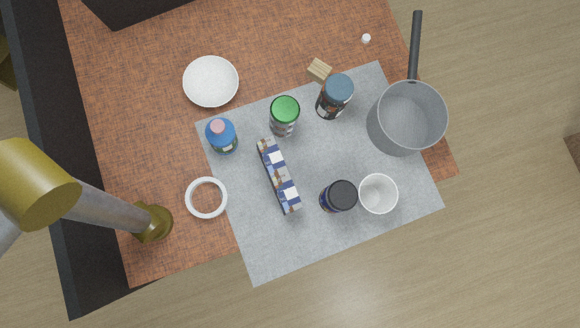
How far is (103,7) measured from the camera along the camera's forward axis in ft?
2.38

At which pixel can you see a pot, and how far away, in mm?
(408, 109), 889 mm

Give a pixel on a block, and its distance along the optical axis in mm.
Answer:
(319, 71), 858 mm

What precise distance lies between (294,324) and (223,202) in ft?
3.23

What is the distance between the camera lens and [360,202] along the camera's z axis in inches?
30.14

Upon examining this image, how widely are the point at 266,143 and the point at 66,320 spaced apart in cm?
134.7

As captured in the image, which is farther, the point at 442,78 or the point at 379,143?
the point at 442,78

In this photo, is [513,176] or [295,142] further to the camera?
[513,176]

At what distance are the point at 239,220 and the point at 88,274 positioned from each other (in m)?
0.32

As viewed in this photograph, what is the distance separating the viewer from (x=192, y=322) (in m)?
1.50

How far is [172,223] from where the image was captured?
784 millimetres

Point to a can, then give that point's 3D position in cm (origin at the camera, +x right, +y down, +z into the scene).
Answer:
(284,115), at (-1.3, -10.4, 73.6)

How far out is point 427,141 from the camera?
2.821 ft

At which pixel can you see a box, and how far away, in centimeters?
(278, 175), 75.1 centimeters

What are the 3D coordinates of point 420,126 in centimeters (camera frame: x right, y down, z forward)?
(33.8, -9.6, 88.2)

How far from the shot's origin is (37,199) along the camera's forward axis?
0.30m

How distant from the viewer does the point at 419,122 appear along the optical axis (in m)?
0.88

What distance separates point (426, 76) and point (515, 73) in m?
0.50

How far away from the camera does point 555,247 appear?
168.5cm

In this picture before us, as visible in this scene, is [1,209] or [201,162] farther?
[201,162]

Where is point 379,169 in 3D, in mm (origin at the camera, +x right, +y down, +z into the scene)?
(224, 15, 857)
